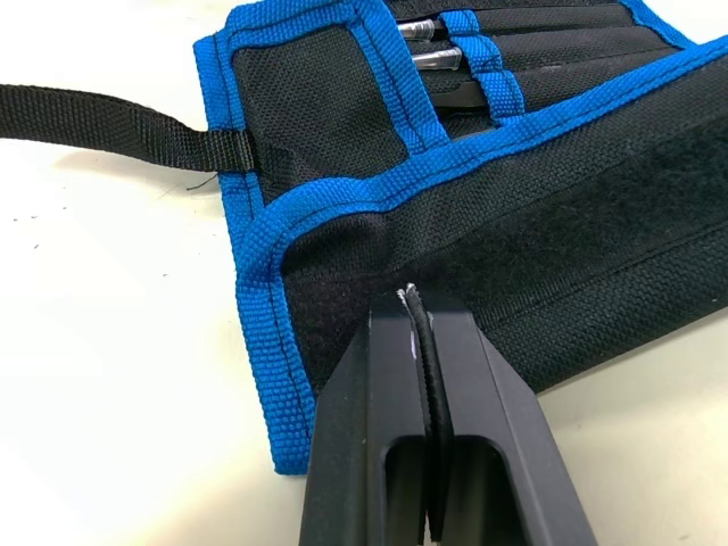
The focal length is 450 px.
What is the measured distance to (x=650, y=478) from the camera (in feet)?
0.292

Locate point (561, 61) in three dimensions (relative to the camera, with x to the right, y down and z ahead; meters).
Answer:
(0.059, -0.063, 0.131)

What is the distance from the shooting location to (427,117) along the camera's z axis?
119 mm

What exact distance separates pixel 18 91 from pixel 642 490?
0.553 ft

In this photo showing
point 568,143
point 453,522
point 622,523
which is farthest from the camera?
point 568,143

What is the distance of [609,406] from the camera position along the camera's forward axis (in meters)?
0.093

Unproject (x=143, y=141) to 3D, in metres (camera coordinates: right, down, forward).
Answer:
(-0.058, -0.034, 0.115)

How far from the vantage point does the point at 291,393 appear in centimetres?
9.0

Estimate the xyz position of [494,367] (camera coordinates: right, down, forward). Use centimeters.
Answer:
(2.0, 1.5, 7.0)

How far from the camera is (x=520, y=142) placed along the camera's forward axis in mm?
111

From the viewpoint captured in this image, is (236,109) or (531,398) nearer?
(531,398)

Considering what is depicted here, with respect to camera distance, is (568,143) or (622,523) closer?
(622,523)

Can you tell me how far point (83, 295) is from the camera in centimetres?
10.4

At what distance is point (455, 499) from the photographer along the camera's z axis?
61mm

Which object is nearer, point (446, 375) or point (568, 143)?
point (446, 375)

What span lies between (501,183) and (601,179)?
2.4 cm

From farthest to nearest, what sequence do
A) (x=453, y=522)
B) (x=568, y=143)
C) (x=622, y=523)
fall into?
(x=568, y=143), (x=622, y=523), (x=453, y=522)

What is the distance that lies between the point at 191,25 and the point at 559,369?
0.520ft

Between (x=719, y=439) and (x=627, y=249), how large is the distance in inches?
1.74

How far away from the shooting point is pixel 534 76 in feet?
0.416

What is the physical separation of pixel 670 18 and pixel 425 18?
0.088 m

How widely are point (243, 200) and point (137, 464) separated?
0.206 feet

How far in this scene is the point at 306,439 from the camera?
0.086m
